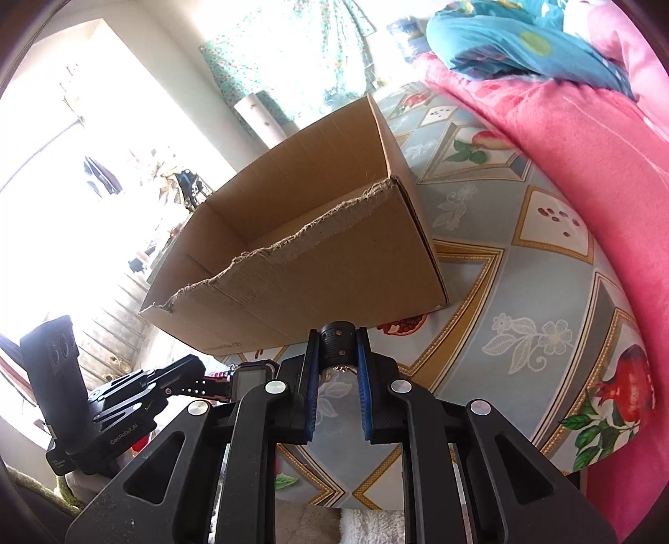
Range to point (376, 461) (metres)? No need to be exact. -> 0.13
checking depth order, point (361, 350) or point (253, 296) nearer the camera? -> point (361, 350)
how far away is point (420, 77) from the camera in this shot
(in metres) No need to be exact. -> 0.56
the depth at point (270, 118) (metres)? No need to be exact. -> 1.71
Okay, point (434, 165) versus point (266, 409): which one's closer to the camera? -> point (266, 409)
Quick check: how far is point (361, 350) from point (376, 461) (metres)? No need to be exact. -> 0.10
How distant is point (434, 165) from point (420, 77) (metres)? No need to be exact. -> 0.55
